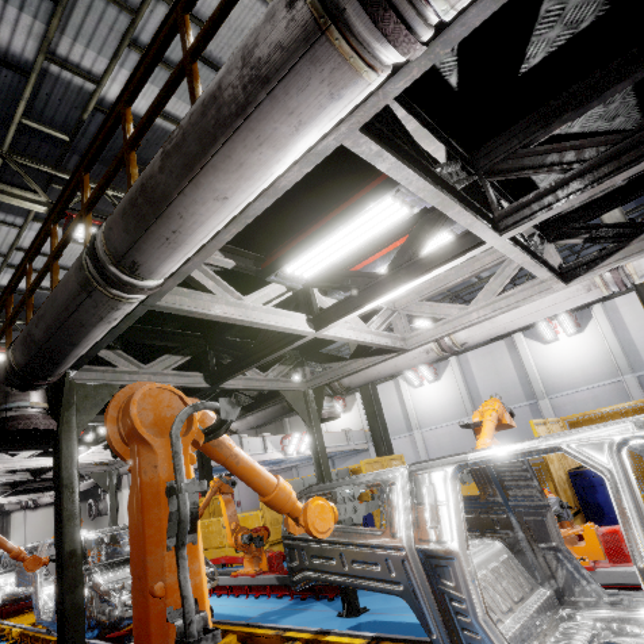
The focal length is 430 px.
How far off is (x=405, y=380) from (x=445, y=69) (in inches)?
1120

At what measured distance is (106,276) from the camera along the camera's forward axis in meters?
2.58

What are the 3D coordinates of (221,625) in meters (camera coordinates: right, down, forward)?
(-1.47, 4.40, 5.87)

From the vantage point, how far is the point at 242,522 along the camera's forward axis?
13.0 metres

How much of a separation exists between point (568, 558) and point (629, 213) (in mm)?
17336

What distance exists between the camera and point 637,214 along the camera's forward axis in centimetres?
1792

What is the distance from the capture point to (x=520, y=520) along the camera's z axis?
4.02 m

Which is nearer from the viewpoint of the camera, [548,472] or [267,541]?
[548,472]

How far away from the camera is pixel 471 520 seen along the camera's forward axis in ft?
14.0

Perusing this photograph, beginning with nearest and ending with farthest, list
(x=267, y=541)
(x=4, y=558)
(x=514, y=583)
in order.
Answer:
(x=514, y=583) → (x=267, y=541) → (x=4, y=558)

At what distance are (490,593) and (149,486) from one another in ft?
9.72

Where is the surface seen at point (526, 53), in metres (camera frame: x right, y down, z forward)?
(1.31, -1.73, 3.08)

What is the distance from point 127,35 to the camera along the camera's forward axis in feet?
22.8

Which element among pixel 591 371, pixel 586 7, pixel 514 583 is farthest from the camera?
pixel 591 371

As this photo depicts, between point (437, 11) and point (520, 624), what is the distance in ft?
12.4

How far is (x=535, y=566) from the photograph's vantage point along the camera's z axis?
3878mm

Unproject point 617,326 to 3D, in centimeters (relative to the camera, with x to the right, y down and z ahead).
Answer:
(1479, 36, 2351)

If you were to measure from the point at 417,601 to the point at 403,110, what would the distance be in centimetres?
314

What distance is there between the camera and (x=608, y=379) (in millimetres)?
23376

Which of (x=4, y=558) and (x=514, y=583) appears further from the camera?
(x=4, y=558)

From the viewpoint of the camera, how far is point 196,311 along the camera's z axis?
11.8 feet

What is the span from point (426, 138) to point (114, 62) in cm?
659

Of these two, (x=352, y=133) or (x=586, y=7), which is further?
(x=586, y=7)
